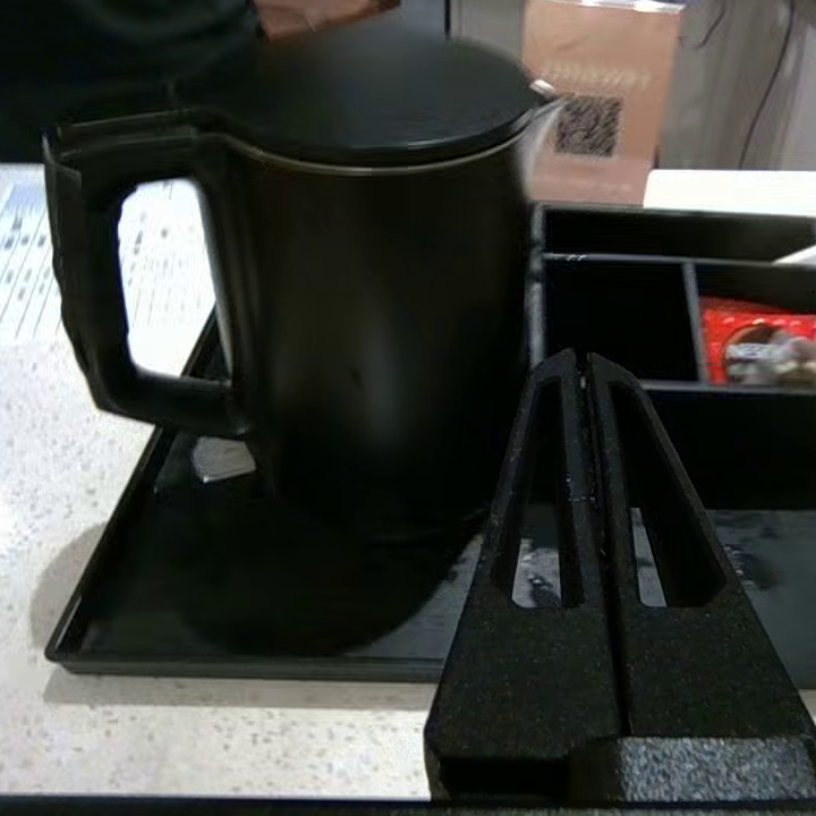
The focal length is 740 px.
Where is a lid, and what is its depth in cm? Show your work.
Location: (367, 94)
Edges: (178, 93), (537, 93)
Size in the image = 537 − 178 = 359 px
True size ≈ 12.2 cm
Depth = focal length × true size ÷ size in the image = 740 × 12.2 ÷ 359 = 25.1 cm
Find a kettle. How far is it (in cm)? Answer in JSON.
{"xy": [353, 137], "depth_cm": 22.9}
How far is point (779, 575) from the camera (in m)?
0.343
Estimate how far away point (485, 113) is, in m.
0.247
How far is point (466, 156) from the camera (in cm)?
23.9
